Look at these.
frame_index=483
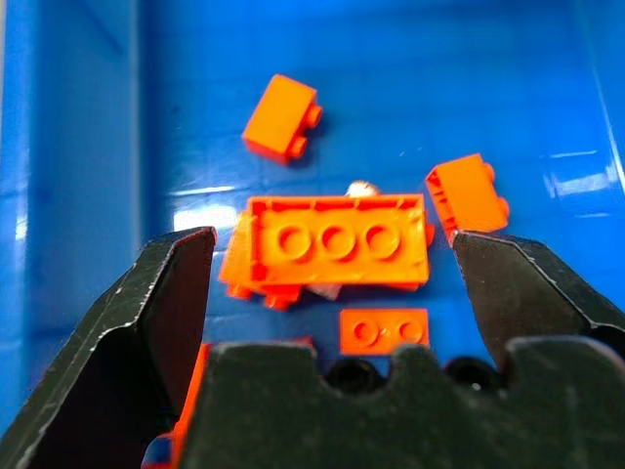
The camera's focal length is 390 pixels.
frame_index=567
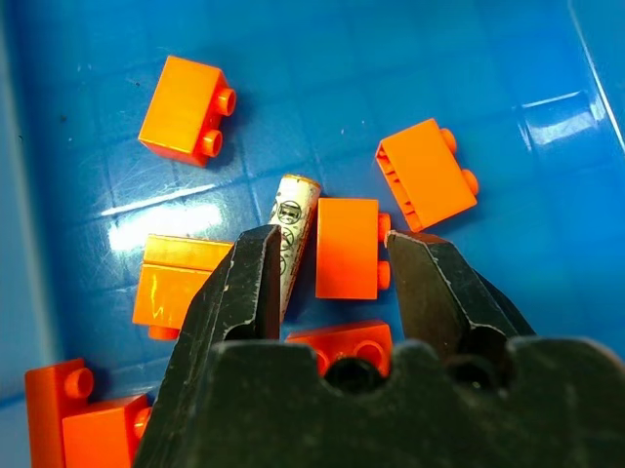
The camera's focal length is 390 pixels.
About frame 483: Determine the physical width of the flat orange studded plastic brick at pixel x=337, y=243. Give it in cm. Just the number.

2.9

